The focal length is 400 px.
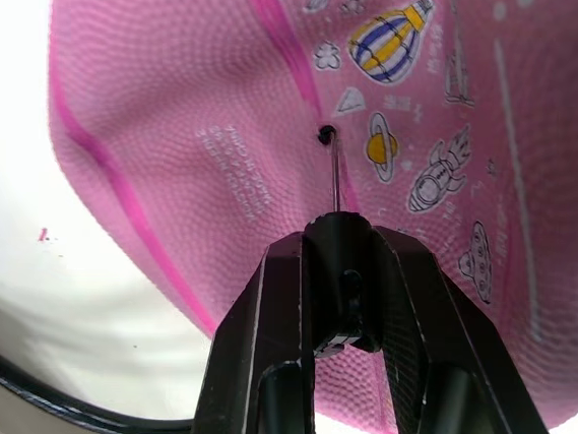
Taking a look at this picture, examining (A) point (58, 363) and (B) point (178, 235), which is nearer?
(B) point (178, 235)

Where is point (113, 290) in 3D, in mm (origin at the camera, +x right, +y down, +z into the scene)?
(-72, 30, 163)

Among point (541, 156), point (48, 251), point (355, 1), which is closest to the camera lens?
point (541, 156)

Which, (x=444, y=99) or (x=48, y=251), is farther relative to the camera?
(x=48, y=251)

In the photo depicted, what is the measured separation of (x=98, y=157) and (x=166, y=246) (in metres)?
0.028

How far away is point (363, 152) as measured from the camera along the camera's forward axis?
0.374ft

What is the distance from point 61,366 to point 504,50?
180 mm

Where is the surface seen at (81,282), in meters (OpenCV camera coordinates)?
(-0.082, 0.026, 0.157)

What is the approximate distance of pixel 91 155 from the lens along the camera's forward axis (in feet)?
0.321

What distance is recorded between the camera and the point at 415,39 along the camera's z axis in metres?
0.097

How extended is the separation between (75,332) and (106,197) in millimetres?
87

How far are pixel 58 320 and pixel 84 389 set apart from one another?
32mm

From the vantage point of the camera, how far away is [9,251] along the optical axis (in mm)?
145

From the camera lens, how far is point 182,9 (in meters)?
0.083

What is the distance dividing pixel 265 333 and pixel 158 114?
63 mm

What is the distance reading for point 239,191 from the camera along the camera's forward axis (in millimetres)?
112

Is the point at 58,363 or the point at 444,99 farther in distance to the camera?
the point at 58,363

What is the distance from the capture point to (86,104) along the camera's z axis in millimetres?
90

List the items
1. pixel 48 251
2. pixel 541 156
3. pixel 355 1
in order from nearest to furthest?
pixel 541 156
pixel 355 1
pixel 48 251

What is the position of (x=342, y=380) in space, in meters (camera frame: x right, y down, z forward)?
(0.015, 0.047, 0.113)

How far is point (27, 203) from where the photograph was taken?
14.5cm

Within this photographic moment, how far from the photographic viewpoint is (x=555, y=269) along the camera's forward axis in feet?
0.233
